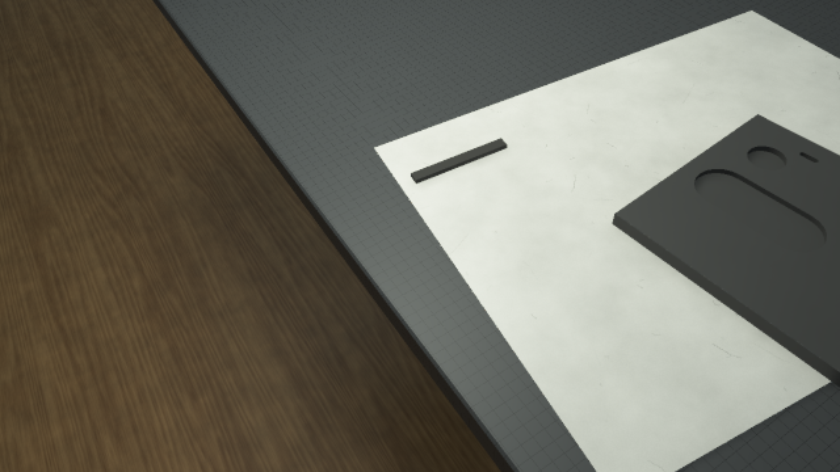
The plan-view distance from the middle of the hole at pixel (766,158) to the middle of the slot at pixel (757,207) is 5.8 cm.
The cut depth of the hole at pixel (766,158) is 0.5 cm.
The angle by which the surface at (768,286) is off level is 0 deg.
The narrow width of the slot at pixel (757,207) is 4.2 cm.
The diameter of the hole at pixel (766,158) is 2.8 cm.
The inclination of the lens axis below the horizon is 48 deg.
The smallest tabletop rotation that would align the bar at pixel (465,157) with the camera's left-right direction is 26 deg.
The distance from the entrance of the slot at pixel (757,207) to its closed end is 0.4 cm.
